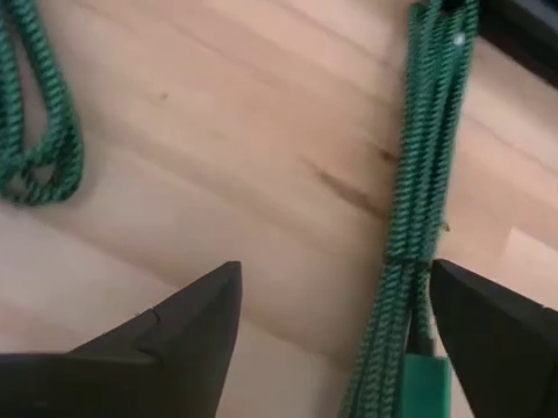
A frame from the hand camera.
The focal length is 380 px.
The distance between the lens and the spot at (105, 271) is 11.1 cm.
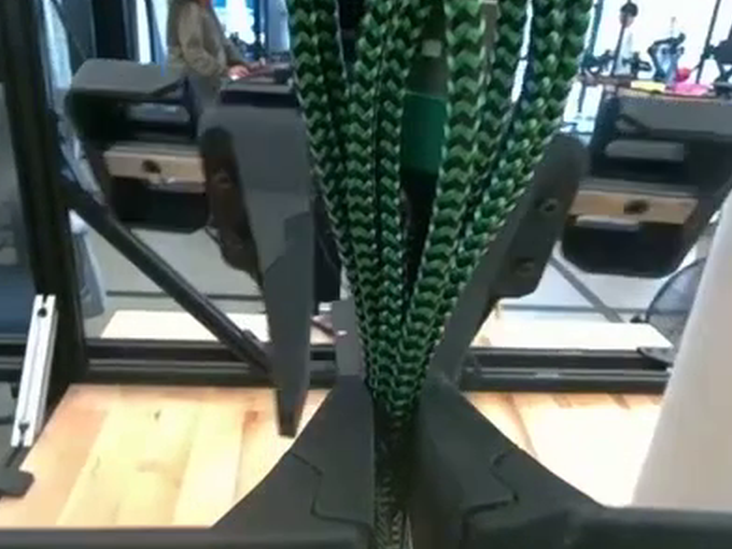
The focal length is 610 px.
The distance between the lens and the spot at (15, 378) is 63.5 cm.
